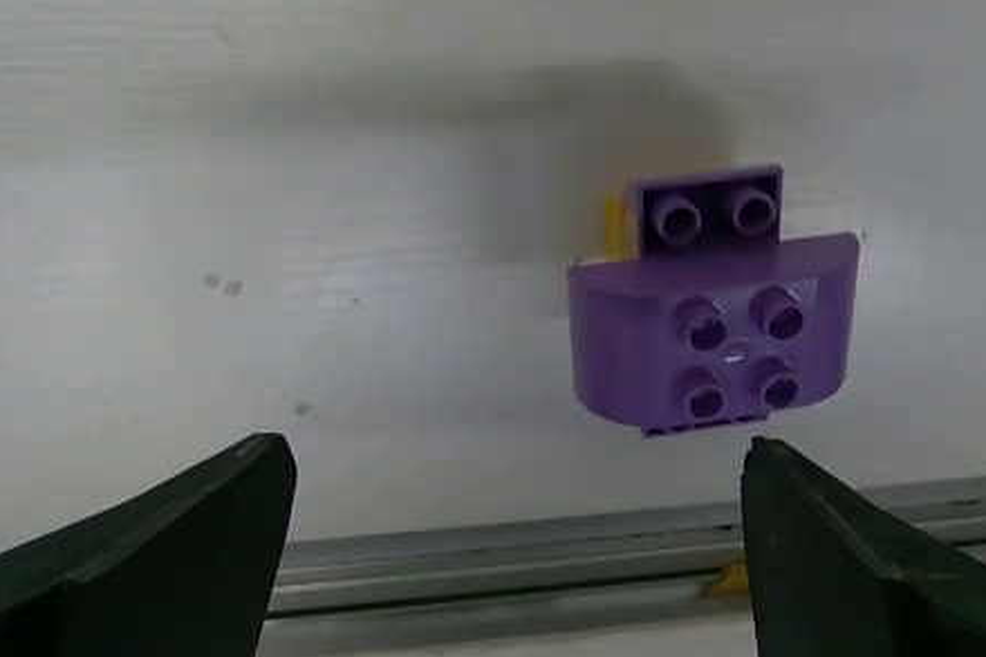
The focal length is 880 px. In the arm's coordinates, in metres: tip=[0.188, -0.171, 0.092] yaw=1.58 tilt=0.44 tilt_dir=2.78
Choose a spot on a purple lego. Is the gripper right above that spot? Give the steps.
Purple lego: pixel (720, 326)
Where the gripper would land: (457, 273)
Error right in the picture ≈ 0.047 m
Error up in the picture ≈ 0.010 m (measured in the arm's xy plane; from this camera angle, the point appears below the landing spot)
Picture right, in the arm's axes = (cos(yaw), sin(yaw)) = (cos(1.58), sin(1.58)) = (-0.009, 1.000)
Picture up, in the arm's axes = (-sin(yaw), cos(yaw)) = (-1.000, -0.009)
Move = error right * picture right + error up * picture up = 0.047 * (-0.009, 1.000) + 0.010 * (-1.000, -0.009) = (-0.010, 0.047) m
Target = tip + move = (0.188, -0.171) + (-0.010, 0.047) = (0.178, -0.124) m
Distance to move = sqrt((-0.010)^2 + 0.047^2) = 0.048 m
Lined up (within 0.02 m)? 0.048 >= 0.02, so no
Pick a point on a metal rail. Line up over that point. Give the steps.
Metal rail: pixel (559, 541)
Where the gripper would land: (457, 273)
Error right in the picture ≈ 0.028 m
Error up in the picture ≈ -0.091 m
Picture right, in the arm's axes = (cos(yaw), sin(yaw)) = (cos(1.58), sin(1.58)) = (-0.009, 1.000)
Picture up, in the arm's axes = (-sin(yaw), cos(yaw)) = (-1.000, -0.009)
Move = error right * picture right + error up * picture up = 0.028 * (-0.009, 1.000) + (-0.091) * (-1.000, -0.009) = (0.091, 0.029) m
Target = tip + move = (0.188, -0.171) + (0.091, 0.029) = (0.279, -0.142) m
Distance to move = sqrt(0.091^2 + 0.029^2) = 0.096 m
Lined up already (within 0.02 m)? 0.096 >= 0.02, so no
